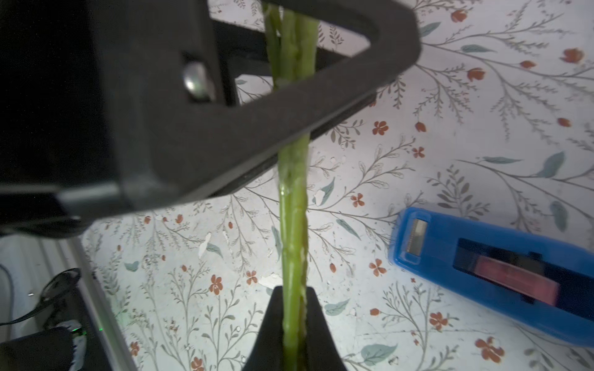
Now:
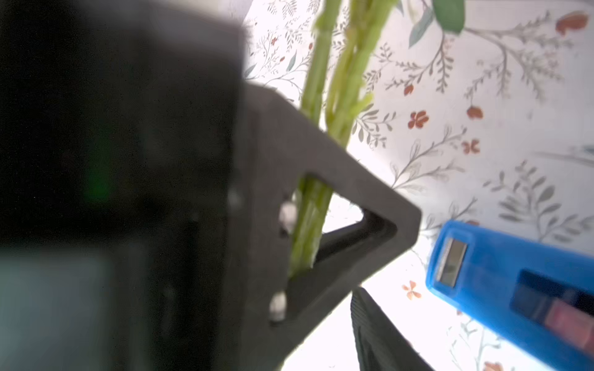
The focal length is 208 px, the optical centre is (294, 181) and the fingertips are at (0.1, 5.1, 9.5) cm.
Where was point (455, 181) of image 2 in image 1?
[408, 177]
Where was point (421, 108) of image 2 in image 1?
[382, 119]
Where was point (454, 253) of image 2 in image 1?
[419, 229]
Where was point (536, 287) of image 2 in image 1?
[468, 249]
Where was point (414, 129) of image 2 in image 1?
[377, 135]
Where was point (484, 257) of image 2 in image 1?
[437, 231]
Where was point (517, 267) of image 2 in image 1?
[456, 237]
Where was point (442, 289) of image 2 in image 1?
[411, 258]
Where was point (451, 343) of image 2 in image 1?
[408, 304]
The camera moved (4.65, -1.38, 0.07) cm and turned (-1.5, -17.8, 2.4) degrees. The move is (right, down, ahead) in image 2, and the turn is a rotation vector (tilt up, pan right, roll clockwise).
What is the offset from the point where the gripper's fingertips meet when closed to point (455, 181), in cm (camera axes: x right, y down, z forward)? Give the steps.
In image 1: (408, 177)
Lens distortion: small
Corrected for the turn = (408, 177) rotated by (1.5, 17.8, -2.4) degrees = (513, 162)
Disparity in x = 513 - 455 = 58 px
Pixels from centre = 513 - 294 = 219 px
Depth = (focal length * move right - pixels from centre * move ahead) / disparity = (208 * 4.65 - 219 * 0.07) / 58 = (967.2 - 15.33) / 58 = 951.87 / 58 = 16.4 cm
Right of the camera = (x - centre x) * depth / focal length = (455 - 294) * 16.4 / 208 = 12.7 cm
Down from the camera = (y - centre y) * depth / focal length = (181 - 181) * 16.4 / 208 = 0.0 cm
From the fingertips = (right, down, depth) - fingertips = (12.7, 0.0, 16.4) - (0.1, 5.1, 9.5) = (12.6, -5.1, 6.9) cm
Between the fingers? no
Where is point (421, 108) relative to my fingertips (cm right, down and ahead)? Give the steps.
In image 1: (382, 119)
Lens distortion: small
Corrected for the turn = (382, 119) rotated by (1.5, 17.8, -2.4) degrees = (471, 93)
Disparity in x = 471 - 421 = 50 px
Pixels from centre = 471 - 294 = 177 px
Depth = (focal length * move right - pixels from centre * move ahead) / disparity = (208 * 4.65 - 177 * 0.07) / 50 = (967.2 - 12.39) / 50 = 954.81 / 50 = 19.1 cm
Right of the camera: about 11.7 cm
Down from the camera: about -6.2 cm
From the fingertips = (right, down, depth) - fingertips = (11.7, -6.2, 19.1) - (0.1, 5.1, 9.5) = (11.6, -11.3, 9.6) cm
Between the fingers? no
